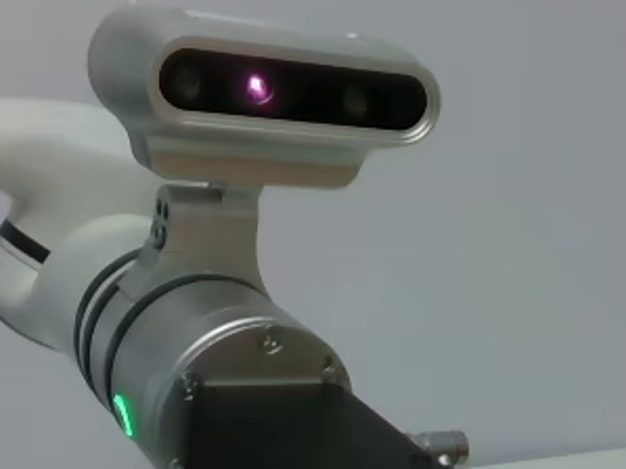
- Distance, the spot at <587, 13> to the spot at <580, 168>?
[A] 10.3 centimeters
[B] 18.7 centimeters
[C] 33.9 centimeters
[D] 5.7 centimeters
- A
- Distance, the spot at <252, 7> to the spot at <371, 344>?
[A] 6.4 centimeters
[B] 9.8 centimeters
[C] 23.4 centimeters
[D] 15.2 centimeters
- C
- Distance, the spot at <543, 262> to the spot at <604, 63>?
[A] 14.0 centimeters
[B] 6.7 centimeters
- A
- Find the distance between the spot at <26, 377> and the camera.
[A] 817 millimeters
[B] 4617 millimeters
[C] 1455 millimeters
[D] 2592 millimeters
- A
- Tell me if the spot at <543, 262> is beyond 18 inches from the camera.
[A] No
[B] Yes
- B
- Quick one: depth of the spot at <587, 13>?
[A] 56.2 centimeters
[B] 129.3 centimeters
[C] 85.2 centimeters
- C
